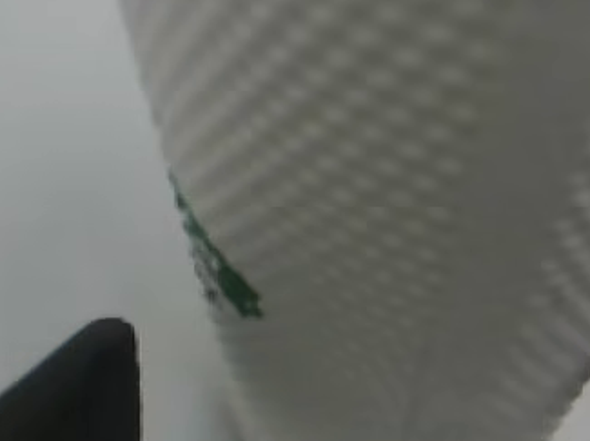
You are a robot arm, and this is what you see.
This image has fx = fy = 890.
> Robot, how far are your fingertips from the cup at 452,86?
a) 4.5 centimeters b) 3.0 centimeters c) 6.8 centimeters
c
